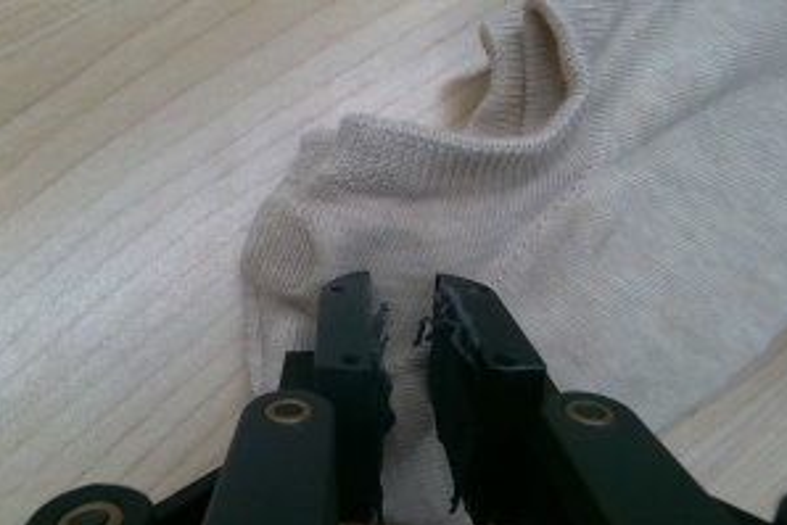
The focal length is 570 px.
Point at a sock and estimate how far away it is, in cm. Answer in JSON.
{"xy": [603, 199], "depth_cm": 11.1}
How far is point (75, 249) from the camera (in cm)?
10.7
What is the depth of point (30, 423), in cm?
10.1
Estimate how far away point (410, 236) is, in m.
0.10
